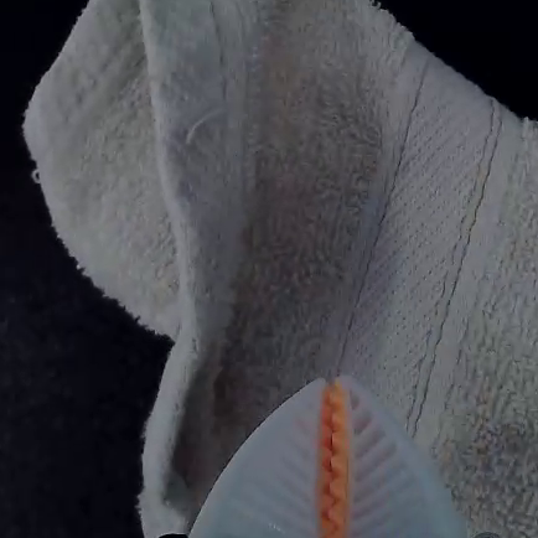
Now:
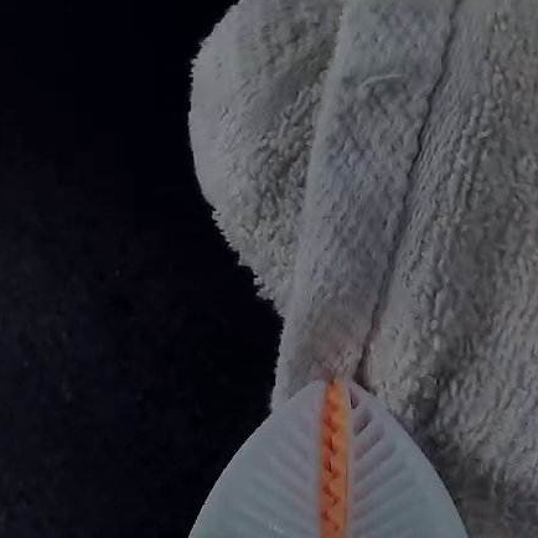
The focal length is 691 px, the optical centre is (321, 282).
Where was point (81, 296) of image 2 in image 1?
[15, 306]
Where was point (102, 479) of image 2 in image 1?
[37, 445]
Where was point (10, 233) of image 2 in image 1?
out of view
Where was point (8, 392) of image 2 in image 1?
out of view
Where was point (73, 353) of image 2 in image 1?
[12, 351]
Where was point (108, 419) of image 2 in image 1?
[38, 397]
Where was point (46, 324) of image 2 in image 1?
out of view
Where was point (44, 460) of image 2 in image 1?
out of view
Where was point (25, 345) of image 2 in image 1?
out of view
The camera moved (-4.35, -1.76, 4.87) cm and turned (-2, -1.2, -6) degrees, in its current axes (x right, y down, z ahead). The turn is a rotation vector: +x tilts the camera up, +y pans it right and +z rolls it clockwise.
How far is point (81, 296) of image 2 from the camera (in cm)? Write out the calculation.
Match in image 1: (15, 306)
Lens distortion: too large to triangulate
Depth ≈ 22.0 cm
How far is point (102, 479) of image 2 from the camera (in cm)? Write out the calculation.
Match in image 1: (37, 445)
Lens distortion: too large to triangulate
Depth ≈ 19.5 cm
